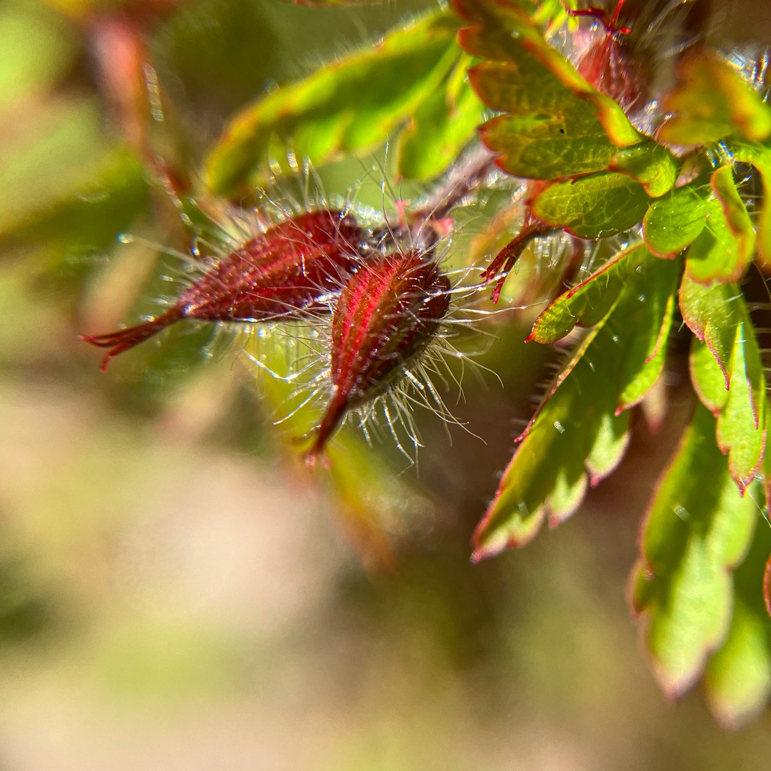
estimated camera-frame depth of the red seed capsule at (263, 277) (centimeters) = 3.5
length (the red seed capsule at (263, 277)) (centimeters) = 1.0
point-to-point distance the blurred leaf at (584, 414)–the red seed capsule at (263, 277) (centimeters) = 1.3
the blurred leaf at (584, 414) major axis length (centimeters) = 1.3
